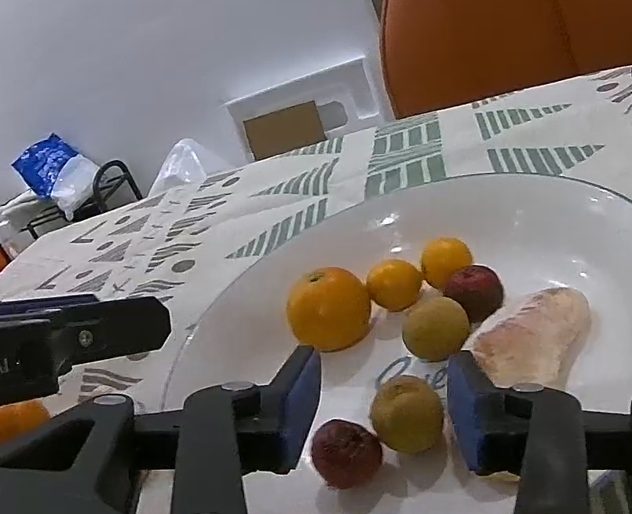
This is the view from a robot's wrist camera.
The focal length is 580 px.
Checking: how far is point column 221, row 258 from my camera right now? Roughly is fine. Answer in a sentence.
Point column 221, row 258 lies at roughly 40 centimeters from the camera.
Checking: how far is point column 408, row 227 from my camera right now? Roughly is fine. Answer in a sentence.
Point column 408, row 227 lies at roughly 29 centimeters from the camera.
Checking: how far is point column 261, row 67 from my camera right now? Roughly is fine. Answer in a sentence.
Point column 261, row 67 lies at roughly 172 centimeters from the camera.
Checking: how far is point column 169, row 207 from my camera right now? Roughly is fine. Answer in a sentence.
Point column 169, row 207 lies at roughly 54 centimeters from the camera.
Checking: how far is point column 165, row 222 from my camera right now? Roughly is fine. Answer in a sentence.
Point column 165, row 222 lies at roughly 51 centimeters from the camera.
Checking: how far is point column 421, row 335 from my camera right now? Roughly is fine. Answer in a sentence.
Point column 421, row 335 lies at roughly 23 centimeters from the camera.
